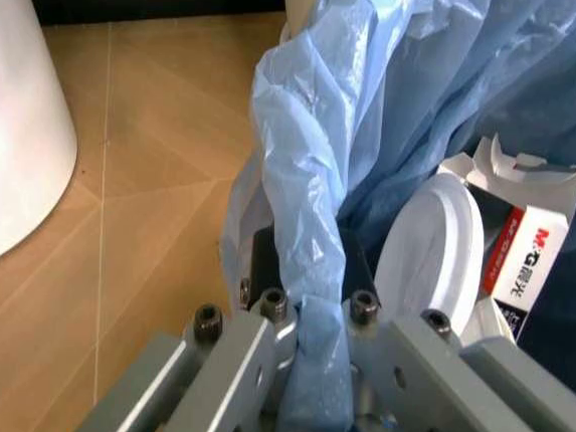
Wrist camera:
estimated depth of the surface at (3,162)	0.419 m
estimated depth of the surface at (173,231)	0.543 m
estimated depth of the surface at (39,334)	0.437 m
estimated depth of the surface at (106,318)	0.461 m
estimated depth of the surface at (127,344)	0.450 m
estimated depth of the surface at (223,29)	0.832 m
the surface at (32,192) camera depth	0.474 m
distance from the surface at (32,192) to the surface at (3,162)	0.062 m
